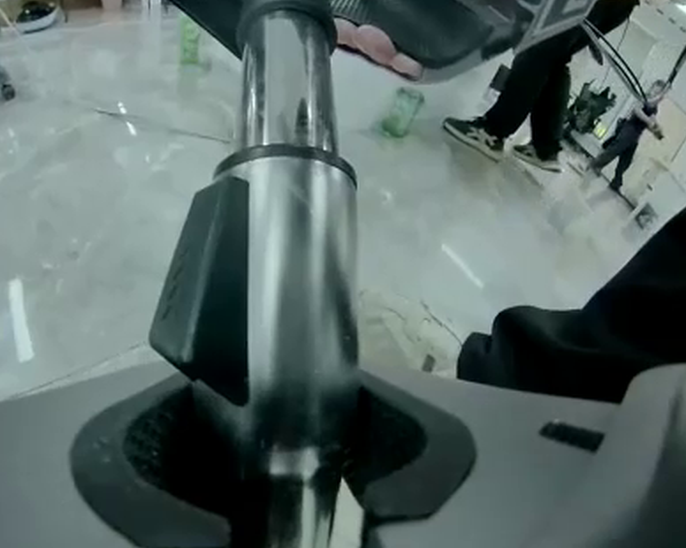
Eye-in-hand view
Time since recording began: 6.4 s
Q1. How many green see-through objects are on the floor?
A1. There are two green see-through objects on the floor.

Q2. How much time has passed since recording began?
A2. 6.4 seconds

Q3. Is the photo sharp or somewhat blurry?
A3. Somewhat blurry

Q4. What distance separates the spot seen at (290, 218) from the camera, in centimetres?
A4. 7.6

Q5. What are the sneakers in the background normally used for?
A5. They are worn on the feet for walking and to protect them.

